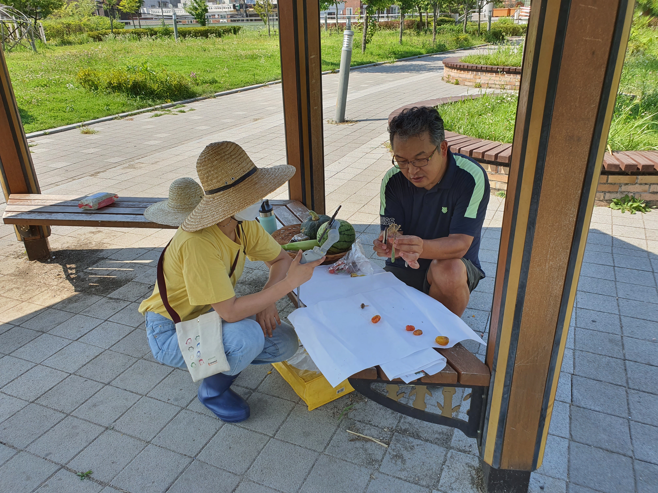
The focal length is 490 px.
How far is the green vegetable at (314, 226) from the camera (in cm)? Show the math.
Opposite edges: (324, 214), (308, 239)
Actual size ≈ 13.8 cm
Apparent size = sqrt((324 - 308)^2 + (239 - 214)^2) = 30 px
Distance from the camera = focal length * actual size / apparent size = 490 * 13.8 / 30 = 225.4 cm
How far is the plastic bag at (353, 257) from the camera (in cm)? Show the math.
Opposite edges: (328, 268), (373, 268)
Actual size ≈ 18.5 cm
Apparent size = 373 - 328 = 45 px
Distance from the camera = focal length * actual size / apparent size = 490 * 18.5 / 45 = 201.4 cm
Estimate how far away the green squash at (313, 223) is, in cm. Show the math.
Opposite edges: (325, 214), (309, 239)
Actual size ≈ 13.9 cm
Apparent size = sqrt((325 - 309)^2 + (239 - 214)^2) = 30 px
Distance from the camera = focal length * actual size / apparent size = 490 * 13.9 / 30 = 227.0 cm
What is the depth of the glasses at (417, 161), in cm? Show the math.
Opposite edges: (391, 159), (436, 150)
Actual size ≈ 16.1 cm
Apparent size = sqrt((436 - 391)^2 + (159 - 150)^2) = 46 px
Distance from the camera = focal length * actual size / apparent size = 490 * 16.1 / 46 = 171.5 cm
